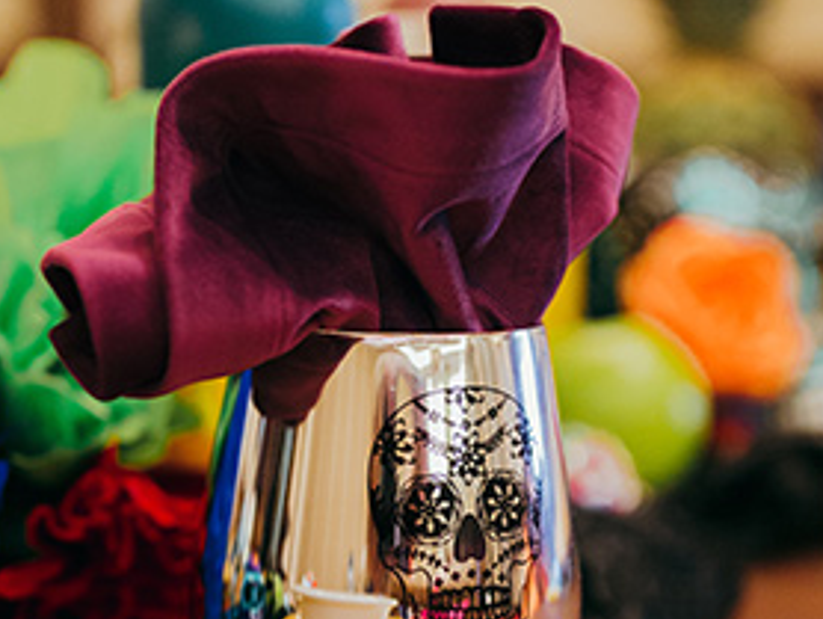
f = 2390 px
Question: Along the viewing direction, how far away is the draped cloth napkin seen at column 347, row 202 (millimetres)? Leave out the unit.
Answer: 587

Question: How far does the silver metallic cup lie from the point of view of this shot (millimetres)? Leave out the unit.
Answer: 589

